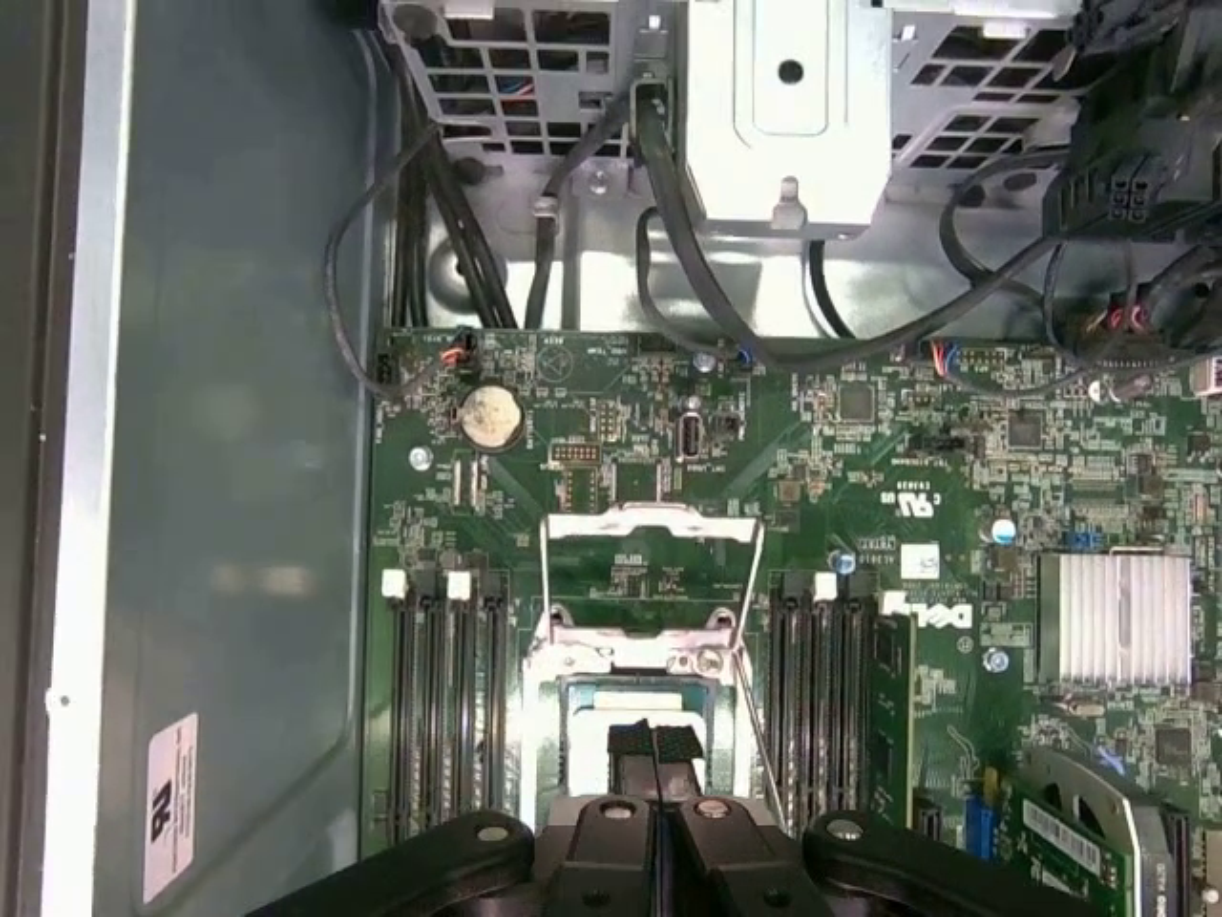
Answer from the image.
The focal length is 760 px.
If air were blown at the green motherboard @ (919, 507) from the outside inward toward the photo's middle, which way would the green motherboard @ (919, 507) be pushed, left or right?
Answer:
Left.
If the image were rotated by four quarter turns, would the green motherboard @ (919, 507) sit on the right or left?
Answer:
Right.
